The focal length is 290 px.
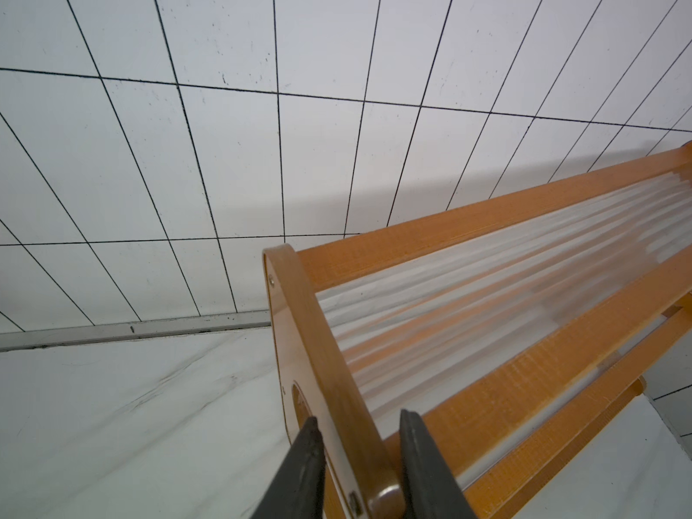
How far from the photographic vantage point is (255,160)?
11.53 inches

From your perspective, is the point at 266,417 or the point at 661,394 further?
the point at 661,394

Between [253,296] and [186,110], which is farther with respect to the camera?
[253,296]

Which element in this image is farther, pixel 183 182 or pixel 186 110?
pixel 183 182

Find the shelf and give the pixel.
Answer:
[504,386]

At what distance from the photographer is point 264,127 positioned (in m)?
0.272

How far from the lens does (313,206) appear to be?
0.344 m

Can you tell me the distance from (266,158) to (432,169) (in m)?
0.183

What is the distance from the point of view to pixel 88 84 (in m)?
0.229

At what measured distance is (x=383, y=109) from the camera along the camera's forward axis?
0.275 meters

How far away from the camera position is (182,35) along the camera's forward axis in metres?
0.215

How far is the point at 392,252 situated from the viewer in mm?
129

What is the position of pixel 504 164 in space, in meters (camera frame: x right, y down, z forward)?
(0.193, -0.107, 0.349)

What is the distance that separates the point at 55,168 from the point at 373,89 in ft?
0.960

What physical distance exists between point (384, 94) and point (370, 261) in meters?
0.202

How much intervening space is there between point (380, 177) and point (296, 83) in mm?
126

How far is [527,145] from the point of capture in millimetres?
337

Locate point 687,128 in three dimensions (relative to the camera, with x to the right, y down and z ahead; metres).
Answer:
(0.444, -0.160, 0.364)
